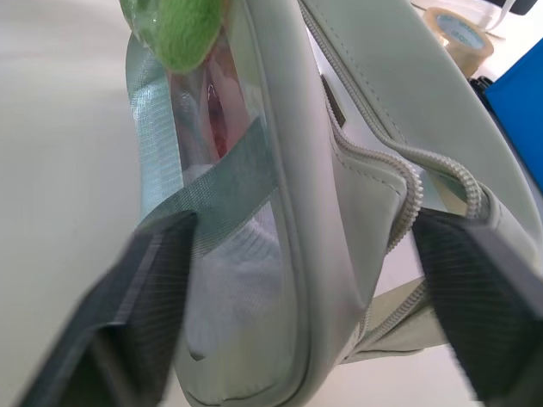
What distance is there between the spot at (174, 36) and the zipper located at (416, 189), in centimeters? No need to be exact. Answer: around 9 centimeters
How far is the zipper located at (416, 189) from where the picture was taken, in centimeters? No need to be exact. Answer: around 8 centimeters
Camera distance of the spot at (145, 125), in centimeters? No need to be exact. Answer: around 16 centimeters
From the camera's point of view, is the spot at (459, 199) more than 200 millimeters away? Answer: no
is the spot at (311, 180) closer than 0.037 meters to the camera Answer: no
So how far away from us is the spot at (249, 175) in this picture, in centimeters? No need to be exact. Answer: around 10 centimeters
